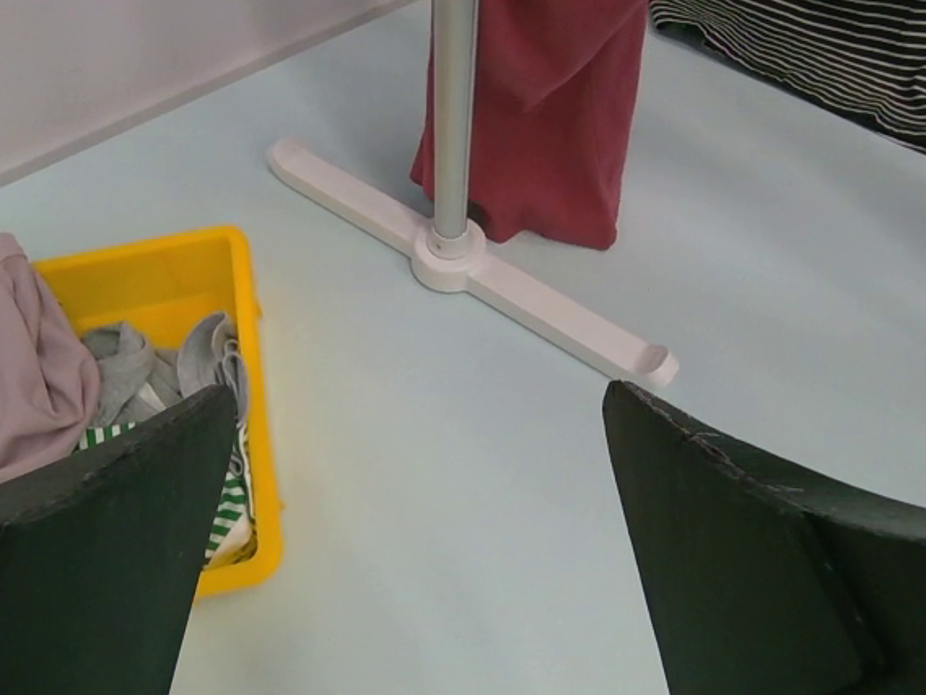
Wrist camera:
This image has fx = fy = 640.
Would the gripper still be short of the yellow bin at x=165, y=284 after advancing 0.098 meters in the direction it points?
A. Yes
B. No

A. Yes

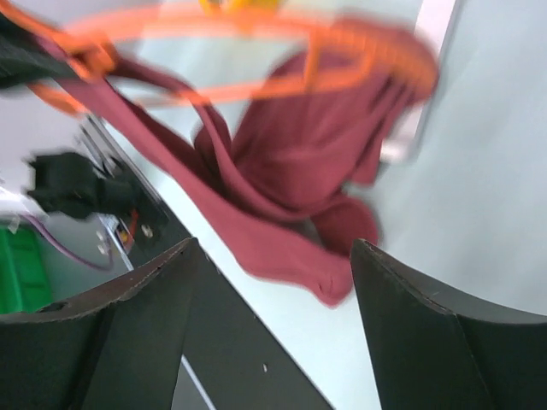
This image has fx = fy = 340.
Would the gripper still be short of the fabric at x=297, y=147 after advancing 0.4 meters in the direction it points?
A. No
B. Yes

A. No

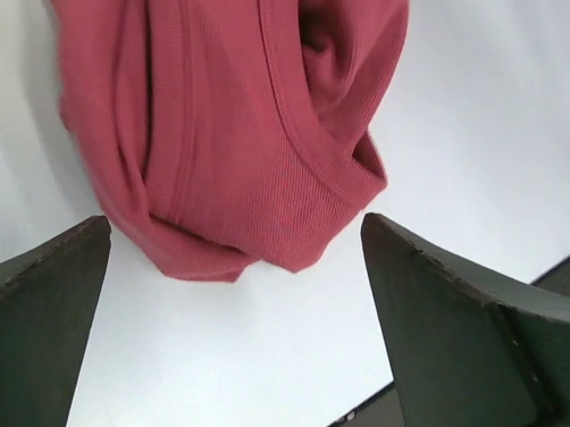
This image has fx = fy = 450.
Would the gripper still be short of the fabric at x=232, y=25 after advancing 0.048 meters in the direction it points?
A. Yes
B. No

A. Yes

